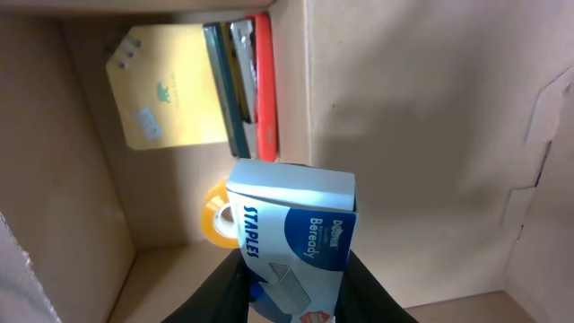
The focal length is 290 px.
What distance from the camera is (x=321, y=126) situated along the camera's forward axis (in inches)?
5.07

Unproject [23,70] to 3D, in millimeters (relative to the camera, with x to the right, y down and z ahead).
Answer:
(-132, -45, 143)

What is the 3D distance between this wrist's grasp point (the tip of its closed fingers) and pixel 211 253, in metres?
0.165

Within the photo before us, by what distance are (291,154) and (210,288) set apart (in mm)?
114

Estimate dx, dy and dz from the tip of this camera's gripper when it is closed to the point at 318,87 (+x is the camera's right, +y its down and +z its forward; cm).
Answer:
(1.3, -6.5, 2.6)

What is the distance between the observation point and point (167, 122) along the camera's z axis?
0.201 metres

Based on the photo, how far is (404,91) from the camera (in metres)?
0.128

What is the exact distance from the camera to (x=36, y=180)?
14.2 cm

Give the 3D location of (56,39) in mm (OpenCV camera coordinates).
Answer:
(-140, -73, 172)

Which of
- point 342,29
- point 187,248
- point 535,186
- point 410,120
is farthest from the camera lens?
point 187,248

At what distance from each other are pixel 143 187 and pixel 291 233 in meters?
0.196

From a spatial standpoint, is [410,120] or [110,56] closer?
[410,120]

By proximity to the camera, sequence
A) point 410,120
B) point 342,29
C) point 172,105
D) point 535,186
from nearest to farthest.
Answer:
point 342,29, point 410,120, point 535,186, point 172,105

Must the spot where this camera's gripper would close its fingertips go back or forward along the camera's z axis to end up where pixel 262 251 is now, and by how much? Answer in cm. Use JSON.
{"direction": "back", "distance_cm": 2.1}

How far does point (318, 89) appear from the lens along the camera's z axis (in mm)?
122

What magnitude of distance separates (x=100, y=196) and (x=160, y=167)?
45mm

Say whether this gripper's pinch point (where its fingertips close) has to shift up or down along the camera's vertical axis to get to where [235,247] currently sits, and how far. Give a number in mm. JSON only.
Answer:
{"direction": "down", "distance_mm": 37}

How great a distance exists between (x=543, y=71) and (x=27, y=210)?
24.9cm

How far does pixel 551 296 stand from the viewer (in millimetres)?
160

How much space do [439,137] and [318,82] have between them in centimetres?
6.7

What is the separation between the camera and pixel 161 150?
0.716 ft

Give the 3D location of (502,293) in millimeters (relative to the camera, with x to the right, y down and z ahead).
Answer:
(143, 89, 194)

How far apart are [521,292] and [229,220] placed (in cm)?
20.7

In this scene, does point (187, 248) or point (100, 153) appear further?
point (187, 248)

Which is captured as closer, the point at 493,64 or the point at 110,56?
the point at 493,64

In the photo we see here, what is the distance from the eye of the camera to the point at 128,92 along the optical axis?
189 millimetres

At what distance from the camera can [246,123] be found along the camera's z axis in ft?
0.660
